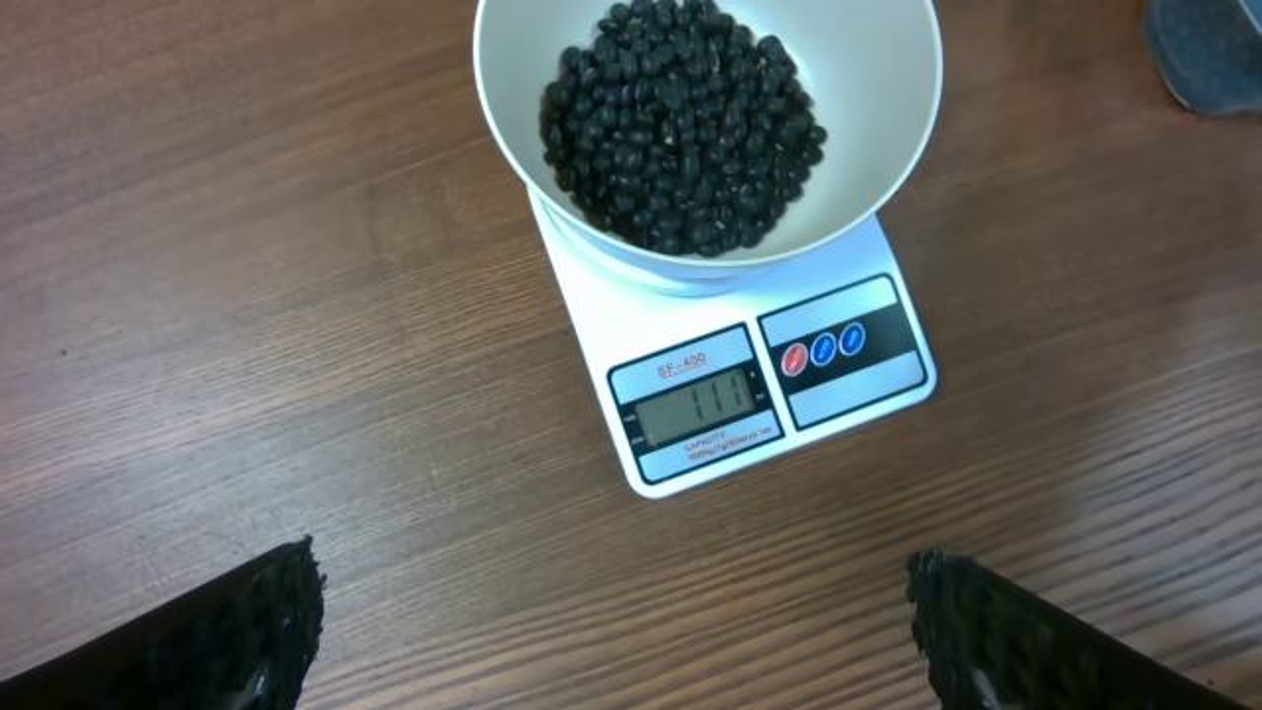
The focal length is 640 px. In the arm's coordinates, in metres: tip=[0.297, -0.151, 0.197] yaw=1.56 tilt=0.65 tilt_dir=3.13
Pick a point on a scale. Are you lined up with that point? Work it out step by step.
Scale: pixel (746, 365)
Spot straight below the gripper: (629, 515)
Error right in the picture ~ 0.052 m
Error up in the picture ~ 0.068 m
Picture right, in the arm's axes = (cos(yaw), sin(yaw)) = (cos(1.56), sin(1.56)) = (0.011, 1.000)
Picture up, in the arm's axes = (-sin(yaw), cos(yaw)) = (-1.000, 0.011)
Move = error right * picture right + error up * picture up = 0.052 * (0.011, 1.000) + 0.068 * (-1.000, 0.011) = (-0.067, 0.053) m
Target = tip + move = (0.297, -0.151) + (-0.067, 0.053) = (0.230, -0.098) m
Length of the move = sqrt((-0.067)**2 + 0.053**2) = 0.085 m
Lined up (within 0.02 m)? 0.085 >= 0.02, so no
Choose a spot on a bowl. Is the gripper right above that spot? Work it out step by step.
Bowl: pixel (860, 42)
Spot straight below the gripper: (629, 515)
Error right in the picture ~ 0.094 m
Error up in the picture ~ 0.196 m
Picture right, in the arm's axes = (cos(yaw), sin(yaw)) = (cos(1.56), sin(1.56)) = (0.011, 1.000)
Picture up, in the arm's axes = (-sin(yaw), cos(yaw)) = (-1.000, 0.011)
Move = error right * picture right + error up * picture up = 0.094 * (0.011, 1.000) + 0.196 * (-1.000, 0.011) = (-0.195, 0.096) m
Target = tip + move = (0.297, -0.151) + (-0.195, 0.096) = (0.102, -0.055) m
Length of the move = sqrt((-0.195)**2 + 0.096**2) = 0.217 m
Lined up (within 0.02 m)? 0.217 >= 0.02, so no
